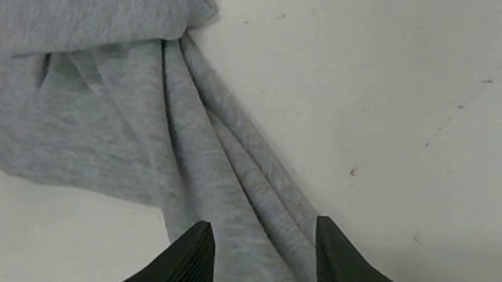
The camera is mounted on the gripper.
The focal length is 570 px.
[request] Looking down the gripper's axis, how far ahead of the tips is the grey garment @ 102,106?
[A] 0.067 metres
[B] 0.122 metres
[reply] B
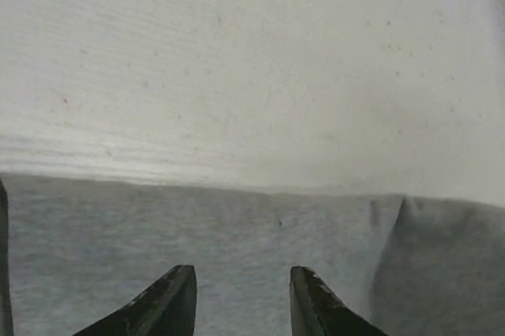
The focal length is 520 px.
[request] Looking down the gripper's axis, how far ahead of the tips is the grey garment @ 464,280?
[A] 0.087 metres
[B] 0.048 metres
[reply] A
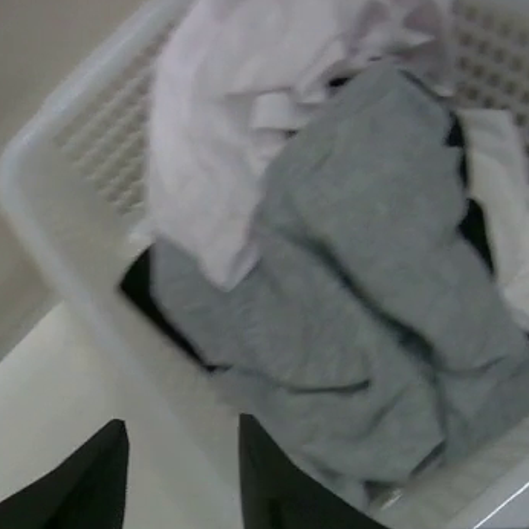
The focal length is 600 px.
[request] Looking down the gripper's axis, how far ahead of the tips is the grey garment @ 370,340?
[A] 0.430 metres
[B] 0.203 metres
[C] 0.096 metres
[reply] C
